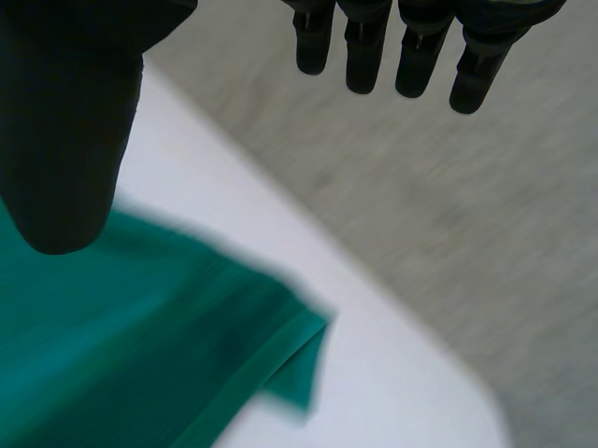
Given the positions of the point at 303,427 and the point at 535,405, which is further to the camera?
the point at 535,405

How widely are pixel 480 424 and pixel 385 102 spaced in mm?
481

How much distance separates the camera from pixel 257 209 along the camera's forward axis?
0.53 metres

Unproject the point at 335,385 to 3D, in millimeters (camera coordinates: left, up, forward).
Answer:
(-39, -161, 358)

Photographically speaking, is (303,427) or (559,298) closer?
(303,427)

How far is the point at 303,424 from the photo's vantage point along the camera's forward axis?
0.956ft

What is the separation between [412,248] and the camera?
0.59 metres

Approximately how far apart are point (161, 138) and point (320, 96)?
0.26m

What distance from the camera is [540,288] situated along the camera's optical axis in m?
0.52

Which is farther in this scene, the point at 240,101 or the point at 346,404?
the point at 240,101

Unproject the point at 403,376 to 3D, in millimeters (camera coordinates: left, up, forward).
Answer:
(-135, -196, 460)

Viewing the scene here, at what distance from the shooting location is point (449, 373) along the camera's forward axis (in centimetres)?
55.8

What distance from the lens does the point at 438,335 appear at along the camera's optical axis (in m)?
0.60

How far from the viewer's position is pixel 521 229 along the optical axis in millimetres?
517

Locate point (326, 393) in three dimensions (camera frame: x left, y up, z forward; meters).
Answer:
(-0.029, -0.160, 0.340)

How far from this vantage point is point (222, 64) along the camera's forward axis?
637 mm

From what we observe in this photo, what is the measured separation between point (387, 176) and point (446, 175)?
8.8cm

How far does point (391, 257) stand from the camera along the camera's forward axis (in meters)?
0.61

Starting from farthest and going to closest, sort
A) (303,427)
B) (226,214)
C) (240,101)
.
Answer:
(240,101)
(226,214)
(303,427)

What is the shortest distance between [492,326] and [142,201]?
526 millimetres

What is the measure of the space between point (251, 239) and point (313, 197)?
20.0cm

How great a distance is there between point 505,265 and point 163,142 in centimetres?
52.2

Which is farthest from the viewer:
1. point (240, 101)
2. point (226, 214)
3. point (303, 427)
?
point (240, 101)
